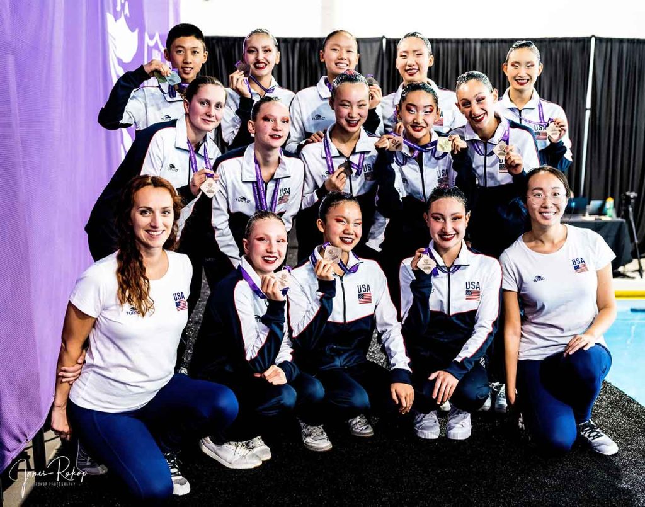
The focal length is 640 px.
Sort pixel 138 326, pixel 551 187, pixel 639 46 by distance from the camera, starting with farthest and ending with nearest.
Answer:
1. pixel 639 46
2. pixel 551 187
3. pixel 138 326

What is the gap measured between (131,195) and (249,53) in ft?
5.63

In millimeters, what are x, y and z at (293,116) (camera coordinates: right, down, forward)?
(-172, -825, 3871)

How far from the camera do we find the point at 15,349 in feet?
8.20

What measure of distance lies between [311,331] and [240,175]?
2.94 ft

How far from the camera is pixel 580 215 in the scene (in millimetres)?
6922

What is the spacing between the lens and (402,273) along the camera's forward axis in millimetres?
3117

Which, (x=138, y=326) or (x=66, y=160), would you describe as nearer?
(x=138, y=326)

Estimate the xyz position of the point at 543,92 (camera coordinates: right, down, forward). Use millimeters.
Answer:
(2815, -2056, 8219)

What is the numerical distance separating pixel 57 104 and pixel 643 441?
10.3 feet

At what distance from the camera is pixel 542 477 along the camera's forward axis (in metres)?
2.64

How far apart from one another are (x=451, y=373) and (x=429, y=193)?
3.20 feet

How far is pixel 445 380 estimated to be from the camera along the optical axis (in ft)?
9.32

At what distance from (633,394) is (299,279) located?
9.08 ft

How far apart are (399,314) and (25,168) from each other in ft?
6.52

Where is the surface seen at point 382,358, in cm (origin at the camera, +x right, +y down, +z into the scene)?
(37, 64, 397)

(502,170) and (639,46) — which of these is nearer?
(502,170)

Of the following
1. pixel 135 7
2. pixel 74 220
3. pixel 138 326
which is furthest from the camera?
pixel 135 7

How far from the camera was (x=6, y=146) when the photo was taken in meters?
2.42

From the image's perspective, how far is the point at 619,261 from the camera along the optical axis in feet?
22.4

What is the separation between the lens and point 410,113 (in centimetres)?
322

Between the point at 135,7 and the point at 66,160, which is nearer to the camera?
the point at 66,160

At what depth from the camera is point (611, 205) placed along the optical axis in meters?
7.18
